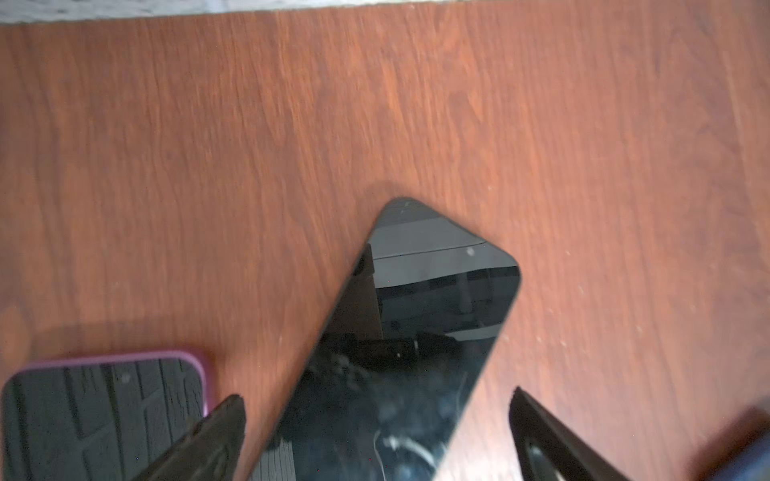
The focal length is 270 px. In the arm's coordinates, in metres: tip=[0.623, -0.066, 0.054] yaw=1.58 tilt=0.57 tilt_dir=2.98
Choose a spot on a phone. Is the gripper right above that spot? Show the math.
Phone: pixel (416, 325)
Spot straight below the gripper: (372, 369)
Error right in the image: about 0.021 m
Error up in the image: about 0.018 m
Image right, in the arm's axes = (cos(yaw), sin(yaw)) = (cos(1.58), sin(1.58)) = (-0.009, 1.000)
Image up, in the arm's axes = (-sin(yaw), cos(yaw)) = (-1.000, -0.009)
Move = error right * image right + error up * image up = 0.021 * (-0.009, 1.000) + 0.018 * (-1.000, -0.009) = (-0.018, 0.021) m
Goal = tip + move = (0.623, -0.066) + (-0.018, 0.021) = (0.605, -0.045) m
Length of the move = sqrt((-0.018)^2 + 0.021^2) = 0.028 m
Lined up (within 0.02 m)? 0.028 >= 0.02, so no
